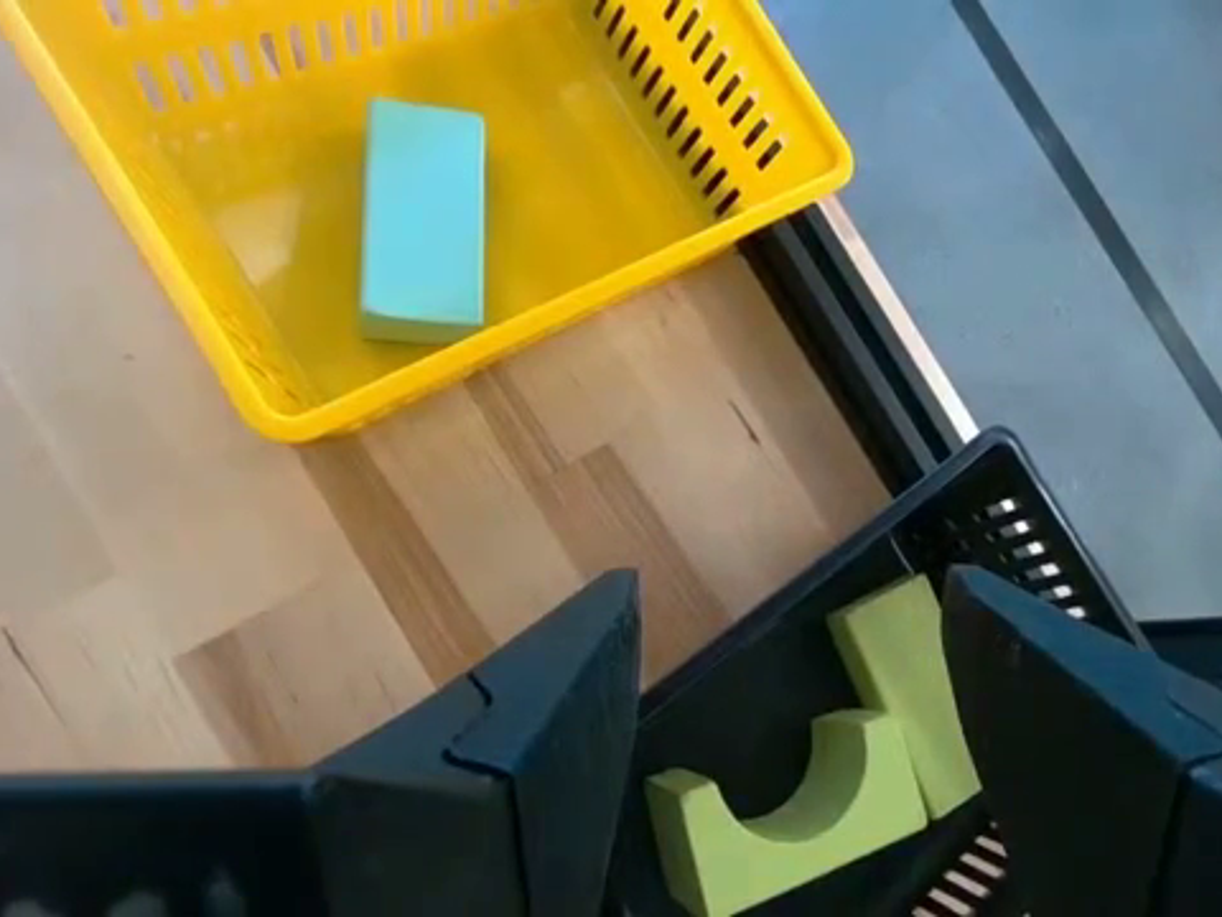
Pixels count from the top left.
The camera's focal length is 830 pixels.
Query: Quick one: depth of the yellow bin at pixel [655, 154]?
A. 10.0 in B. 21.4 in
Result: A
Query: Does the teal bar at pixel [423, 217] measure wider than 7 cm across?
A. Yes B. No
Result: B
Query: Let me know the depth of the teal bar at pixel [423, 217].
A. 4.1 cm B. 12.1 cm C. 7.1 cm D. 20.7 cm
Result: D
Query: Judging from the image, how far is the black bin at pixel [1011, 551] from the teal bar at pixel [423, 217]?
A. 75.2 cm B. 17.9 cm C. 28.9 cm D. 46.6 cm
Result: B
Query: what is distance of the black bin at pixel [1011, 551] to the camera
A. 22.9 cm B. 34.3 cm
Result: A
